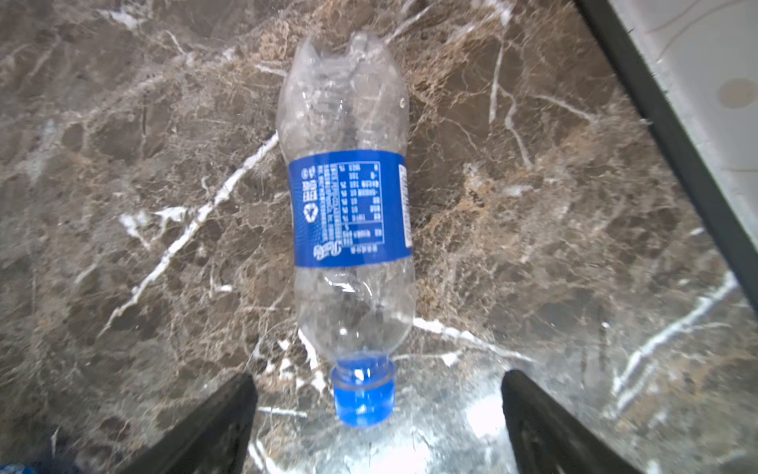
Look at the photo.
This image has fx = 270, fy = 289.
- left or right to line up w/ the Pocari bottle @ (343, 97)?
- left
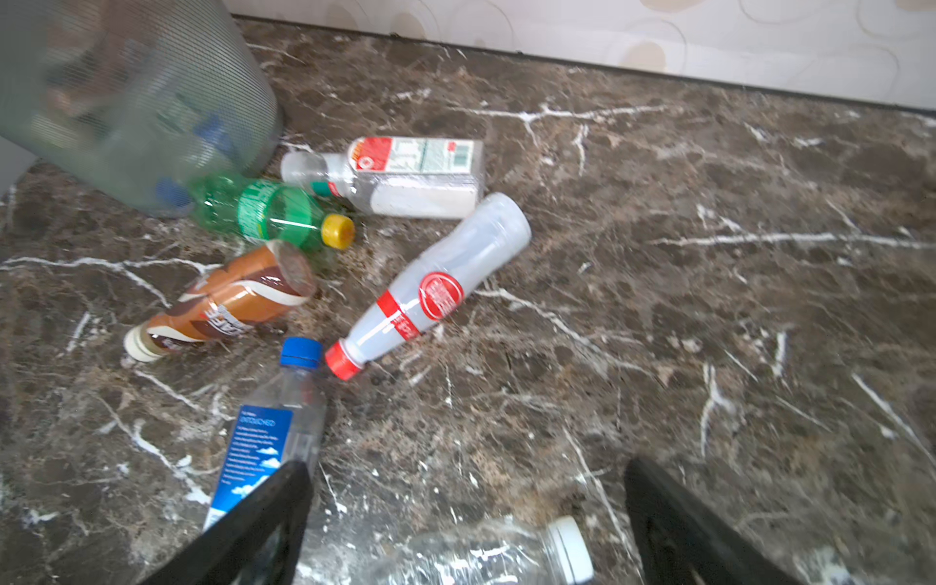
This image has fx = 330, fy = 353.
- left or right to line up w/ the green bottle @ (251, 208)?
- left
